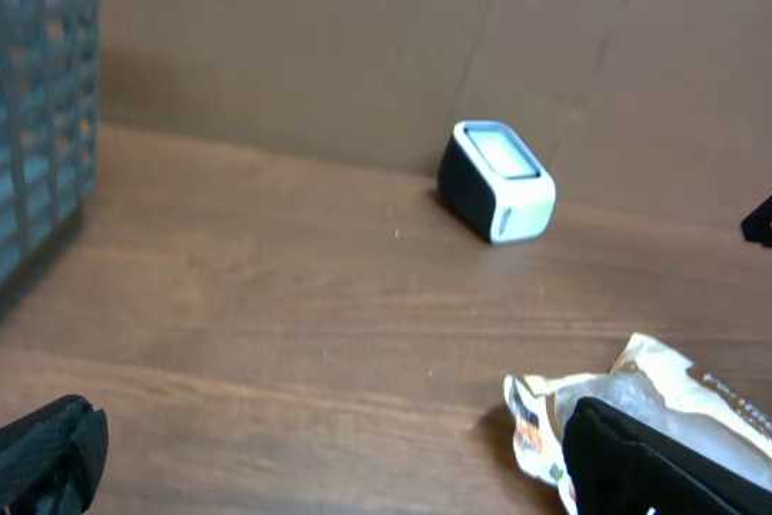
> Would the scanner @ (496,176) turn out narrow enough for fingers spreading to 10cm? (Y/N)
N
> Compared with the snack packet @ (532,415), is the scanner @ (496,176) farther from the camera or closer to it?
farther
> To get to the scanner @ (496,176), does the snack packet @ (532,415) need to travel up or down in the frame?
up
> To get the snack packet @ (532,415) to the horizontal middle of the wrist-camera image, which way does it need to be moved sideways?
left
